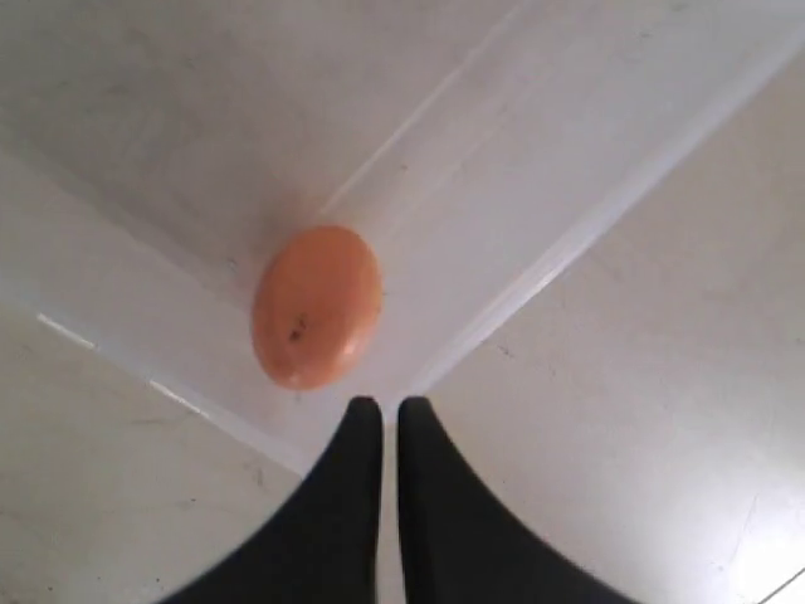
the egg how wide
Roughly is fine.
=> 0.04 metres
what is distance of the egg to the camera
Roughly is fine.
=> 0.20 metres
